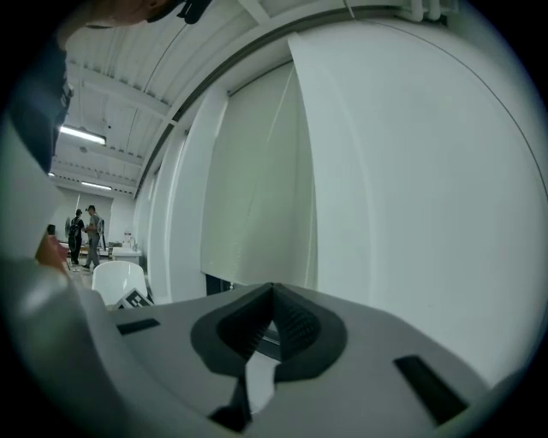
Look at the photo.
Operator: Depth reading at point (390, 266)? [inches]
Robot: 6.1
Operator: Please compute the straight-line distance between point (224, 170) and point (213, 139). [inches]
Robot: 14.7
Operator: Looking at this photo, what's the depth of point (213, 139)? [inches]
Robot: 33.8
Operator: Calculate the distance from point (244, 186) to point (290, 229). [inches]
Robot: 13.6
